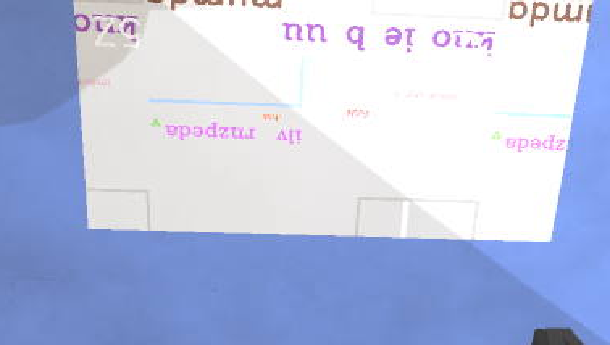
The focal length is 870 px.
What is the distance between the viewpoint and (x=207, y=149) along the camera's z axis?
379 millimetres

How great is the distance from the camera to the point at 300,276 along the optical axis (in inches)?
16.02

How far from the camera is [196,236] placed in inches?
15.64

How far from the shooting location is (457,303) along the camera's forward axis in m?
0.414

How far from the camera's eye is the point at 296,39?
0.359 meters
